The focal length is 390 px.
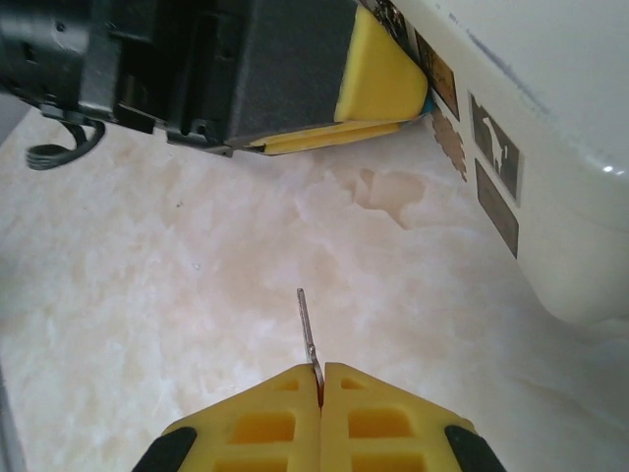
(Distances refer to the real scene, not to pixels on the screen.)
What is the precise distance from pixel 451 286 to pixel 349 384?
0.332 feet

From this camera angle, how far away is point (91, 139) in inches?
6.30

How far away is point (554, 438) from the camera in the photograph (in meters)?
0.132

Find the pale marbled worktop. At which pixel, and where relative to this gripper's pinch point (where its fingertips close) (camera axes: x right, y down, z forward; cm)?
[147, 275], offset (-11.5, -1.1, 17.1)

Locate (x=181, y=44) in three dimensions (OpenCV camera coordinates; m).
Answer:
(-0.041, -0.060, 0.117)

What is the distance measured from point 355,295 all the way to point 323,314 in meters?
0.018

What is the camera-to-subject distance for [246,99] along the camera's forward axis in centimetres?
12.1

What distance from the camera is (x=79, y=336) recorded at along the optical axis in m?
0.274

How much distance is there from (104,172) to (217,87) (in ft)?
0.890

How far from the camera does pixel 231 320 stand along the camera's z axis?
0.708 feet

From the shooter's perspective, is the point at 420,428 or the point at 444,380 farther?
the point at 444,380

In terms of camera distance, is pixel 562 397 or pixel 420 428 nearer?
pixel 420 428

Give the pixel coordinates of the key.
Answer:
[308,329]

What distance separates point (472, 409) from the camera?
146 mm

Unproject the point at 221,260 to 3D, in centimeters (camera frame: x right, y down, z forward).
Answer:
(-5.7, 1.2, 23.7)

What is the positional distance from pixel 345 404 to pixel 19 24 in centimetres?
15.4

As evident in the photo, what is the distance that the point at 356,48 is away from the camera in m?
0.119

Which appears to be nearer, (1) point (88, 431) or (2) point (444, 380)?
(2) point (444, 380)

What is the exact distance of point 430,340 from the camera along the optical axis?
16.3cm
